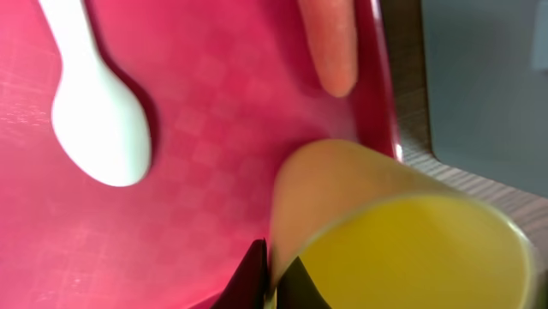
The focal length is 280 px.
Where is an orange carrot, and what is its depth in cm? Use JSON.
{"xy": [328, 14], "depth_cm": 11.4}
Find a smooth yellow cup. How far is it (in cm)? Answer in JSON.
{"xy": [402, 245], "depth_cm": 12.5}
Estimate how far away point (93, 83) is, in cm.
10.8
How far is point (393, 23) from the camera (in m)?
0.147
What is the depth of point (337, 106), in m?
0.150
